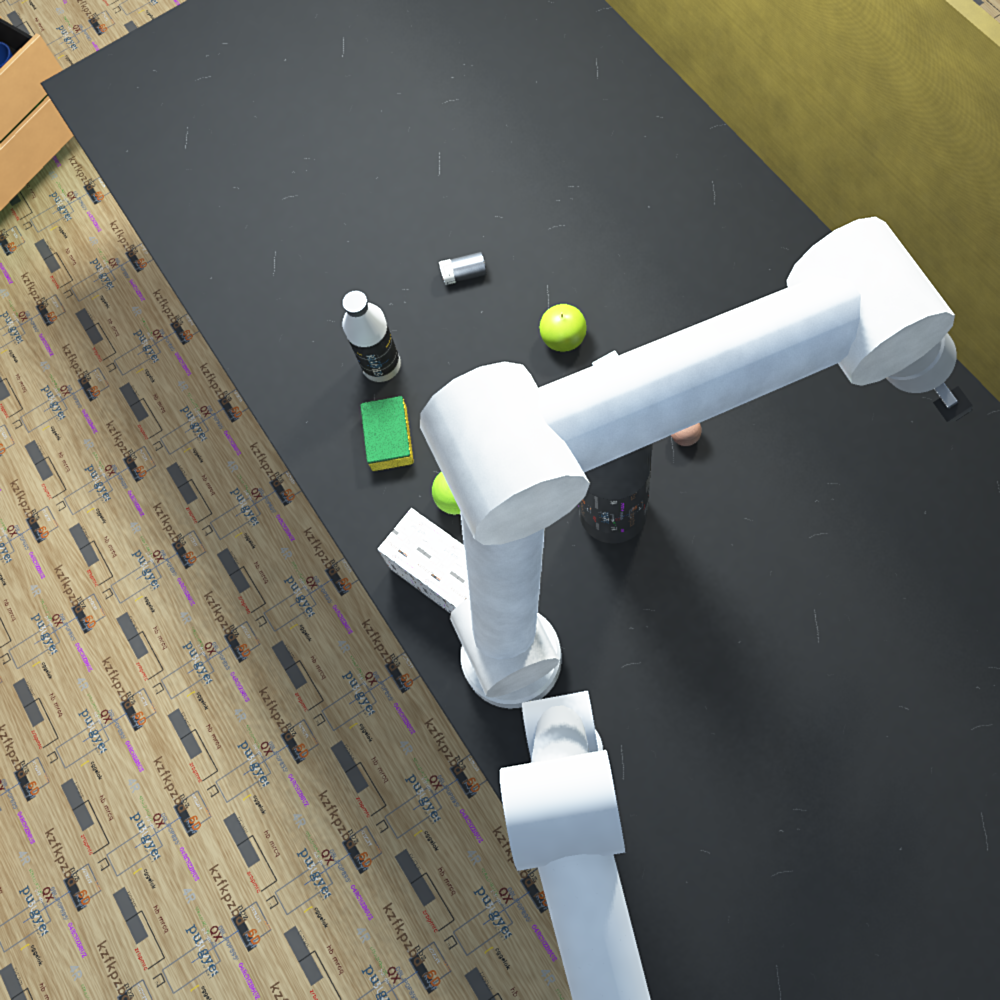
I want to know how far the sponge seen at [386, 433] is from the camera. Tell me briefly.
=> Around 1.43 m.
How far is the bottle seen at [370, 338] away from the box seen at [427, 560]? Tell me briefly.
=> The distance is about 0.30 m.
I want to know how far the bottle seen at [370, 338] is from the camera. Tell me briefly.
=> Approximately 1.39 m.
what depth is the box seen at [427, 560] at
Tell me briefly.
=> Somewhere near 1.31 m.
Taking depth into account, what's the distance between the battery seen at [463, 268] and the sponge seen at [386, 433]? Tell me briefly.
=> About 0.27 m.
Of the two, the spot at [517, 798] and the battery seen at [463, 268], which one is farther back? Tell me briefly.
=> The battery seen at [463, 268], by depth.
